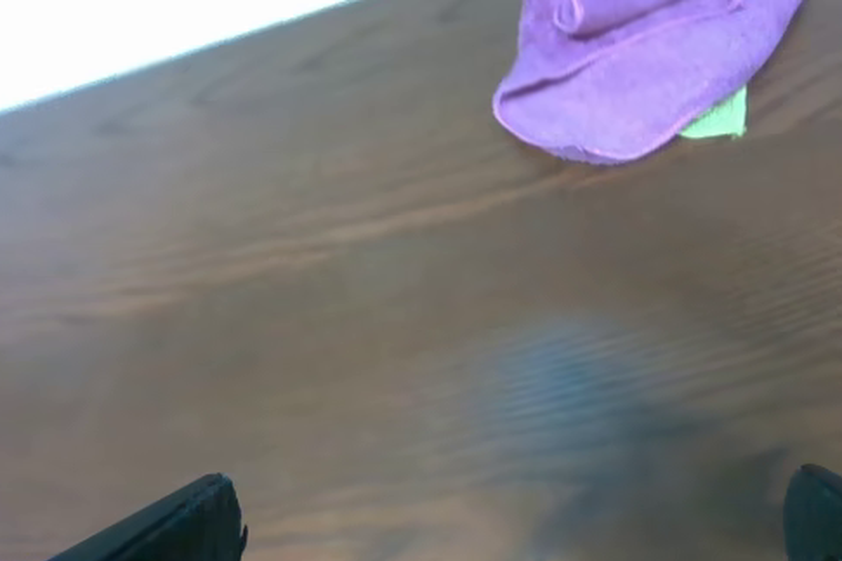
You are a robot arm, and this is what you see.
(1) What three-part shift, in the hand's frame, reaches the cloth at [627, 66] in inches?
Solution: Right by 3.1 inches, up by 2.5 inches, forward by 12.7 inches.
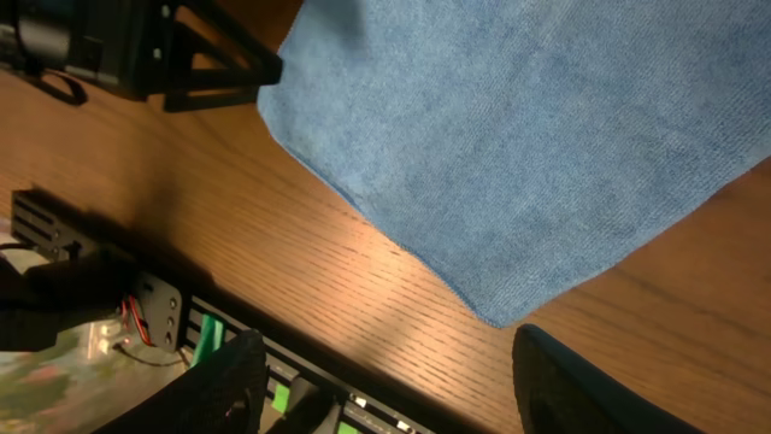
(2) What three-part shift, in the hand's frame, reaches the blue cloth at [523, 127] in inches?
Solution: Right by 3.4 inches, up by 0.8 inches, forward by 6.7 inches.
